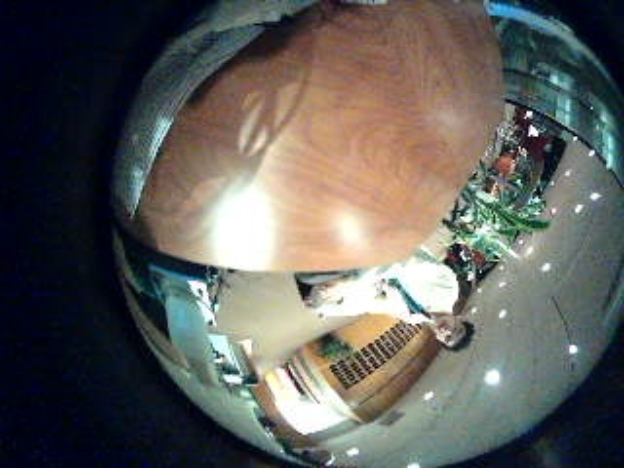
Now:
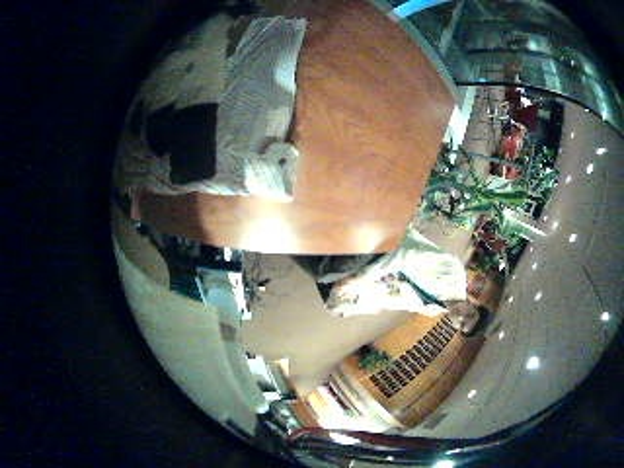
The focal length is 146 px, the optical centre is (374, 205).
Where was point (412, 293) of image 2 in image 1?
[399, 299]
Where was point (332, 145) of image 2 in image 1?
[412, 107]
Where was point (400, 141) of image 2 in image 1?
[465, 138]
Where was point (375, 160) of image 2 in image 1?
[441, 153]
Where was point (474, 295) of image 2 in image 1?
hidden
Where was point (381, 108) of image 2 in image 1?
[466, 89]
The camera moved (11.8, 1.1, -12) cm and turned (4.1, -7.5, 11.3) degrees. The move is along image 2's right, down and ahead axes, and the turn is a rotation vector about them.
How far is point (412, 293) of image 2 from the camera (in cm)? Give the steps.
Same point in image 1: (399, 299)
Lens distortion: too large to triangulate
Depth by eye ≈ 81.2 cm
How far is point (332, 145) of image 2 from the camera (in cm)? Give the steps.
Same point in image 1: (412, 107)
Lens distortion: too large to triangulate
Depth by eye ≈ 25.9 cm
